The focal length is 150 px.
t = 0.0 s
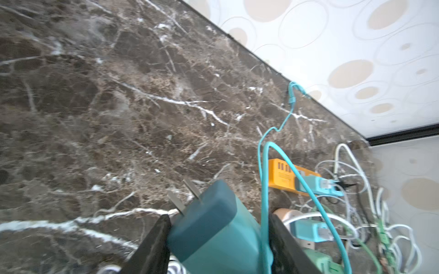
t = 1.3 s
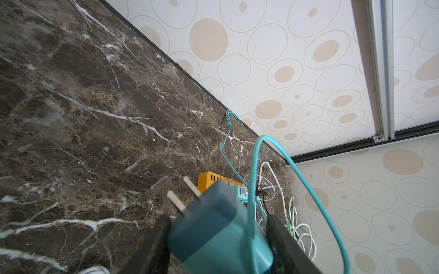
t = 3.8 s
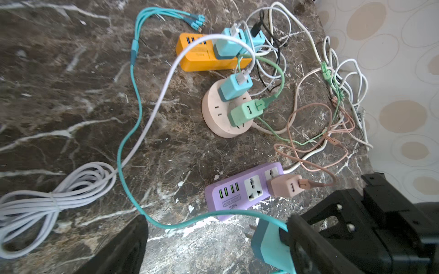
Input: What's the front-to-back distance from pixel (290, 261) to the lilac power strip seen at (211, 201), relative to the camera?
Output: About 3.2 inches.
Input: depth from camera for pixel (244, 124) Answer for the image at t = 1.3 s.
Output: 26.2 inches, roughly.
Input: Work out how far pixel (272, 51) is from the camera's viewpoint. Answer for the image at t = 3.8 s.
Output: It's roughly 16.3 inches from the lens.
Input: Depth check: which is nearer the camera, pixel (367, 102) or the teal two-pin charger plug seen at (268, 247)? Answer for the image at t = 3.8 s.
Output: I'd say the teal two-pin charger plug seen at (268, 247).
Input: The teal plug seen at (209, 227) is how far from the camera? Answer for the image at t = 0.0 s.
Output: 2.9 inches.
